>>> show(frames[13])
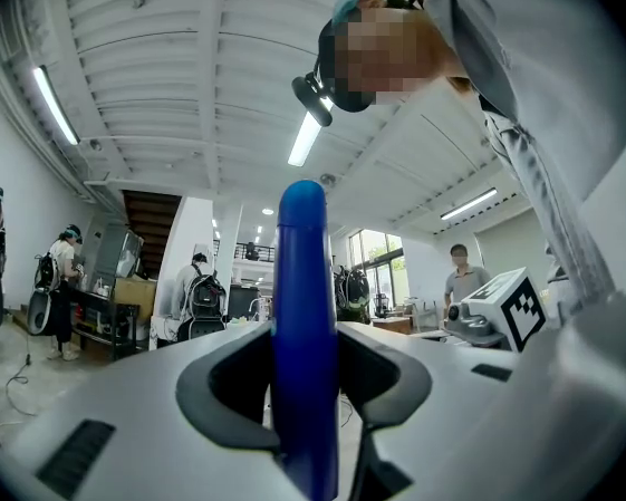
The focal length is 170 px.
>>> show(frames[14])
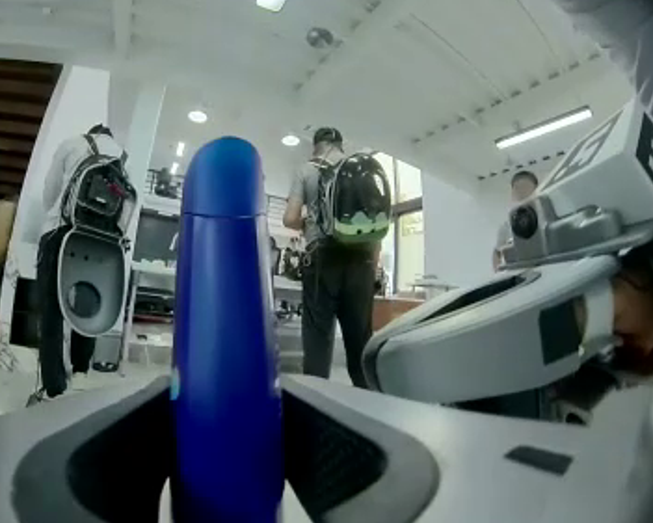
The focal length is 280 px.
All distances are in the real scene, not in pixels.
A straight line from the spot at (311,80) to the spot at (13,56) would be 3.01 metres long.
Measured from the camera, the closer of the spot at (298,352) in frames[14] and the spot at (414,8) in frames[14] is the spot at (414,8) in frames[14].
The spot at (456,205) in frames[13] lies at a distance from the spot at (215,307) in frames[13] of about 4.53 metres.
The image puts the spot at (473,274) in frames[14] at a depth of 5.11 metres.
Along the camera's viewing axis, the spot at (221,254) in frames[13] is 2.12 metres out.
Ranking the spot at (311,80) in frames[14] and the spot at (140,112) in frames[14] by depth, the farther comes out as the spot at (311,80) in frames[14].
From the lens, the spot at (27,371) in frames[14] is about 0.95 metres away.
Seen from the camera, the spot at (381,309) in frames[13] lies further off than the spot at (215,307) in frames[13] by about 3.98 metres.
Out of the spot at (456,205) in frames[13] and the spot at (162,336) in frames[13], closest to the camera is the spot at (162,336) in frames[13].
